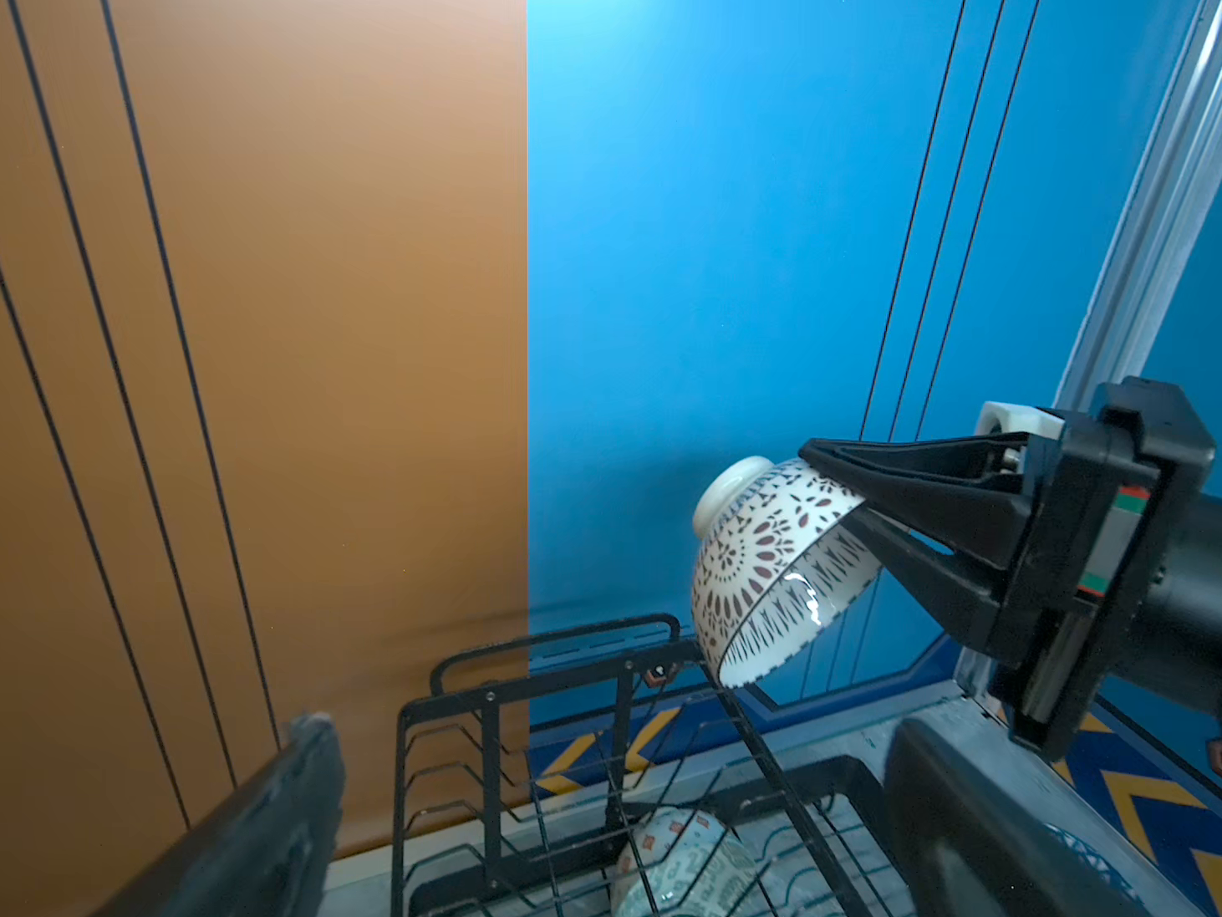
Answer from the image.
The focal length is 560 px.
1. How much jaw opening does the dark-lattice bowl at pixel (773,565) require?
About 0.077 m.
